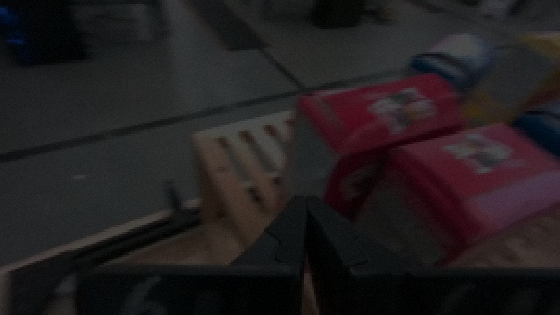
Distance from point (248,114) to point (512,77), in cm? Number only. 181
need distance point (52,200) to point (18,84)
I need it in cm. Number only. 116
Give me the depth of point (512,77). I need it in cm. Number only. 25
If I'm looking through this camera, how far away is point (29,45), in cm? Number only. 200
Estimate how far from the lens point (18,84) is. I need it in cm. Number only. 190
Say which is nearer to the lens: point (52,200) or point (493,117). point (493,117)
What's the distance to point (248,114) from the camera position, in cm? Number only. 199
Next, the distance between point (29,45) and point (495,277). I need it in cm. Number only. 280
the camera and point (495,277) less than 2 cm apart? nope
